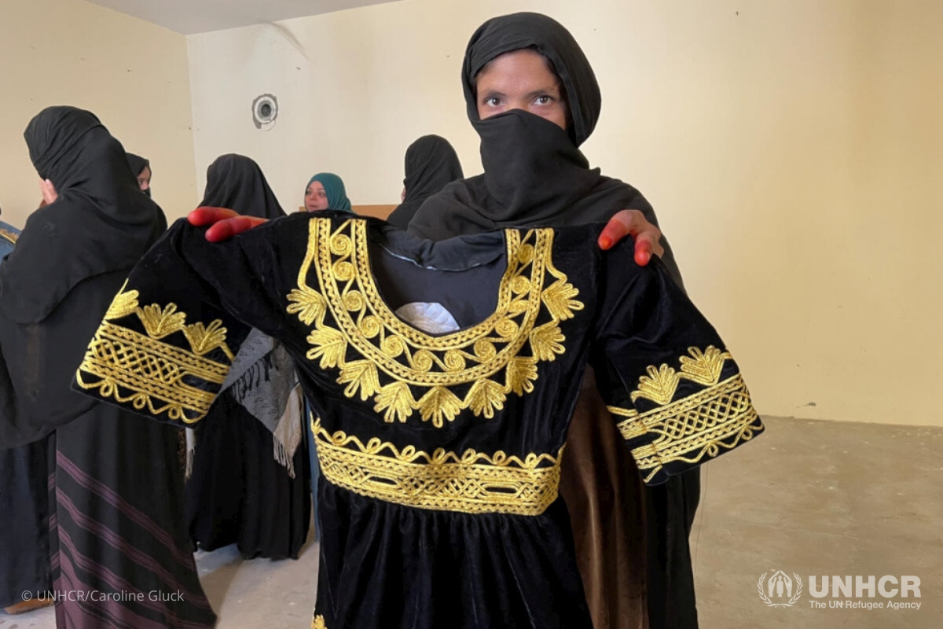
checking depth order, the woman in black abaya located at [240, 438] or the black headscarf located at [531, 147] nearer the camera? the black headscarf
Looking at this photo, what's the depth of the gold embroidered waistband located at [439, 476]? 4 feet
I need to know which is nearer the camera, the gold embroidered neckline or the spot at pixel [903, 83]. the gold embroidered neckline
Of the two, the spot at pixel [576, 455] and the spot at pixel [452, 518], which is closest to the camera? the spot at pixel [452, 518]
